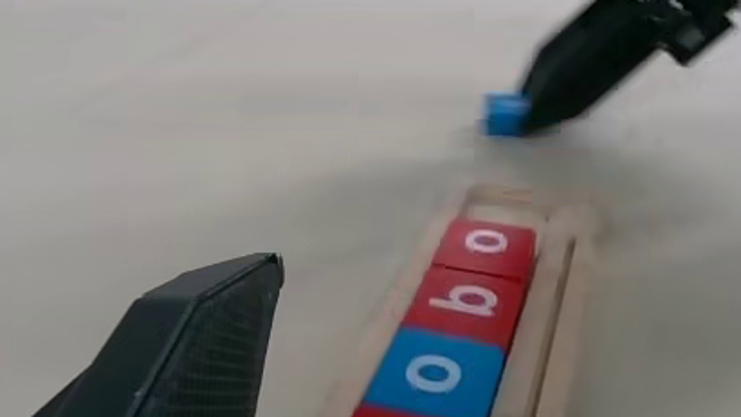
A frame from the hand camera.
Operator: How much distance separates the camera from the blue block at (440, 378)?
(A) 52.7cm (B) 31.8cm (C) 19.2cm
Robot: (C) 19.2cm
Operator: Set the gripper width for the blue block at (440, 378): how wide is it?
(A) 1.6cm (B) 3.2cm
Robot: (B) 3.2cm
